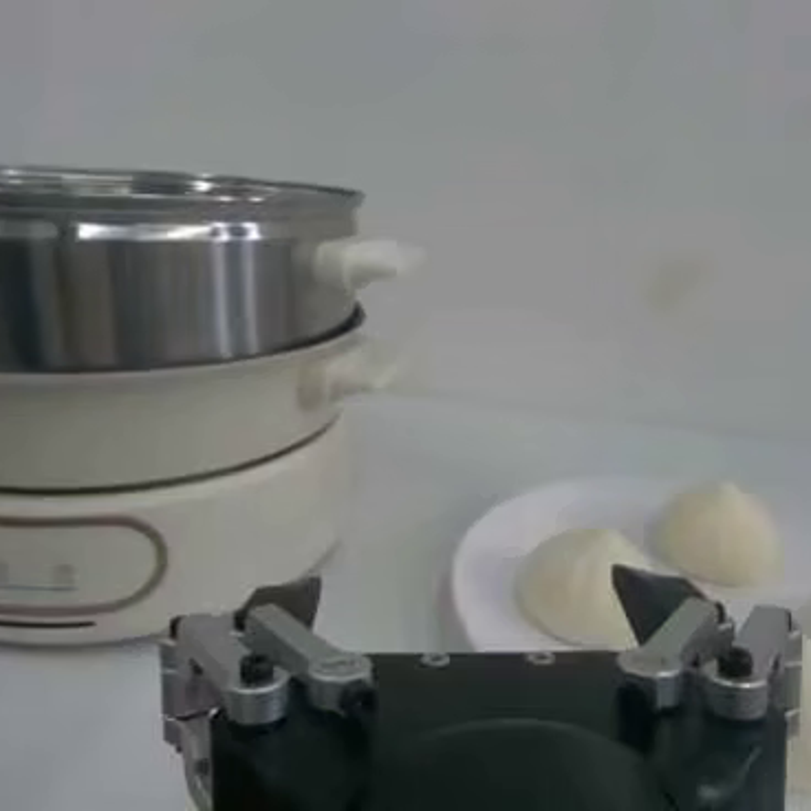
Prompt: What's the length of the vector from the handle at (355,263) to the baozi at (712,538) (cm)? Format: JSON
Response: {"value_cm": 28.3}

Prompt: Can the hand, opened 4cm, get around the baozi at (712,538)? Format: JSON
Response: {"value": false}

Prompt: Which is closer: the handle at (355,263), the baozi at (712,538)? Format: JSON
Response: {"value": "handle"}

